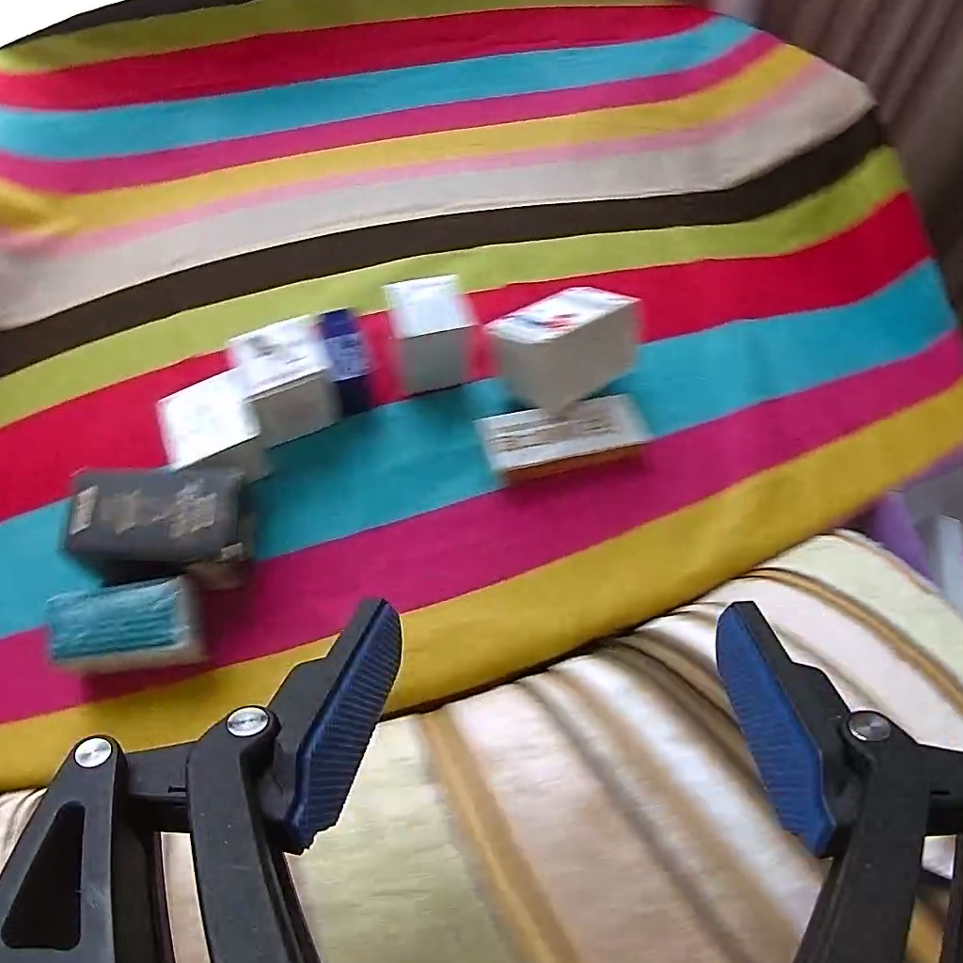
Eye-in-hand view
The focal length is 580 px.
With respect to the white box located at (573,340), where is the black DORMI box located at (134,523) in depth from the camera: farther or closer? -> closer
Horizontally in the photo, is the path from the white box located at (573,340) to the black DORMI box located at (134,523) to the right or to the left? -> left
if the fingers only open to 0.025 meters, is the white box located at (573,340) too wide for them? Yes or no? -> yes
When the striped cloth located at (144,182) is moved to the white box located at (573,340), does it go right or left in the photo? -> right
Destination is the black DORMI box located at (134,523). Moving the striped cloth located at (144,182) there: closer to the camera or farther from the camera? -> closer
